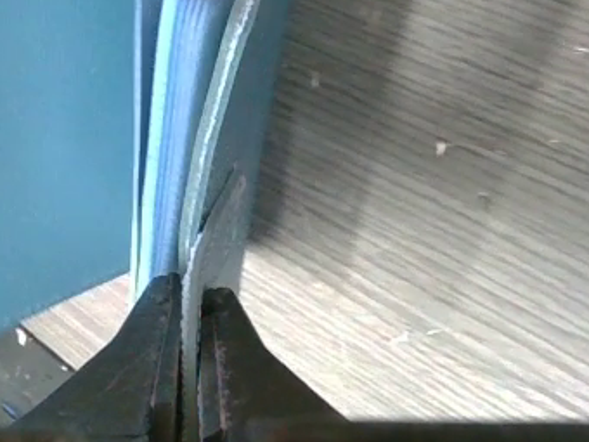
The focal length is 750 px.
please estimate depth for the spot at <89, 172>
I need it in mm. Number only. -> 164
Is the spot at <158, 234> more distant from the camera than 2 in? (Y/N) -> Y
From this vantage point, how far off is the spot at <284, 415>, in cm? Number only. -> 8.4
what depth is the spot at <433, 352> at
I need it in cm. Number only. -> 19.7
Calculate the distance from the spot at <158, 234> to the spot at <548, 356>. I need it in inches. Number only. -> 3.9
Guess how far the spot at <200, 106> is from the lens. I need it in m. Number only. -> 0.120
